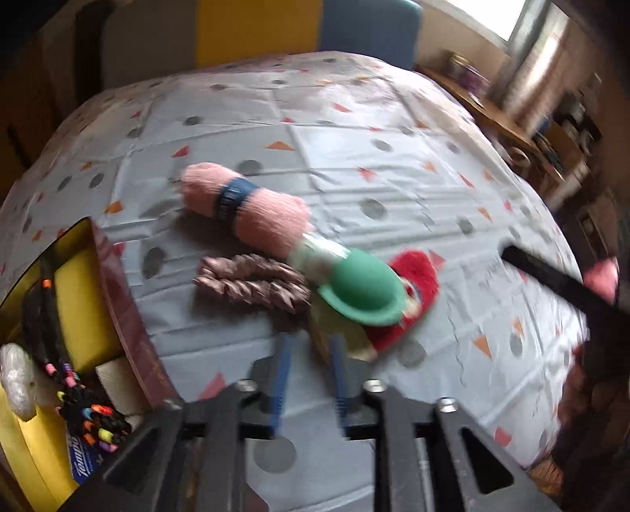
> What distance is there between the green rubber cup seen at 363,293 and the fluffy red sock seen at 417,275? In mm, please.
Best guess: 76 millimeters.
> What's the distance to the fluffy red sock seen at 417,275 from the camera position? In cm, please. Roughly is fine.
It's about 21 centimeters away.
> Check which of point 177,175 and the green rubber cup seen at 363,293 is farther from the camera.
Point 177,175 is further away.
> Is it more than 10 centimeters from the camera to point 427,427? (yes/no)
No
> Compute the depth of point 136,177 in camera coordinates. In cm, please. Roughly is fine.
Maybe 23 centimeters.
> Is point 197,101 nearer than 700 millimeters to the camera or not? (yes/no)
Yes
